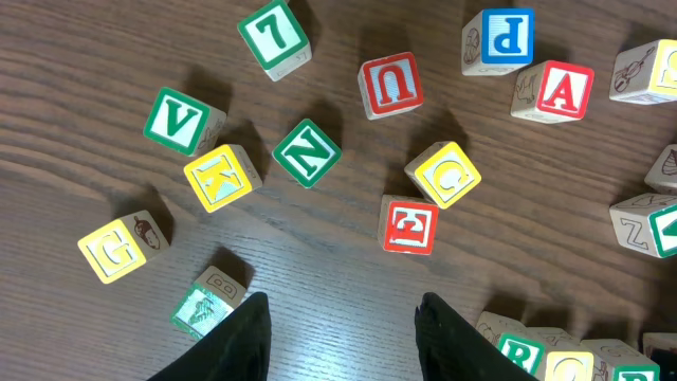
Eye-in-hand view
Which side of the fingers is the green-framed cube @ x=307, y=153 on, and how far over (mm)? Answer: Left by 18 mm.
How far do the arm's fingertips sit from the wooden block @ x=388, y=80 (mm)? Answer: Approximately 138 mm.
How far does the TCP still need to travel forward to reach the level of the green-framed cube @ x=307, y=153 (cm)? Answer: Approximately 11.3 cm.
